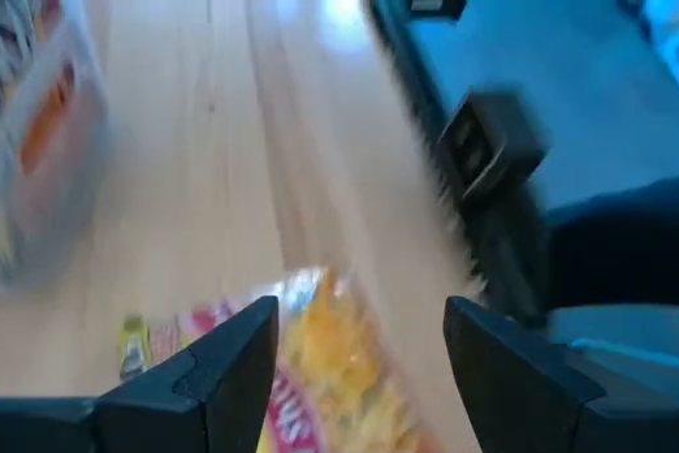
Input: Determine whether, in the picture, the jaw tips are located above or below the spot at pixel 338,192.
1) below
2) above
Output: 1)
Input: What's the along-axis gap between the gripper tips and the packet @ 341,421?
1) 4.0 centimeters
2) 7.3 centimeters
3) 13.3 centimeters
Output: 1)
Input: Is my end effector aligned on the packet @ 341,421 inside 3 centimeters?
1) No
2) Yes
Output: 1)
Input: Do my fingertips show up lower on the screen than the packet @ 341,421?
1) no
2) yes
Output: 1)
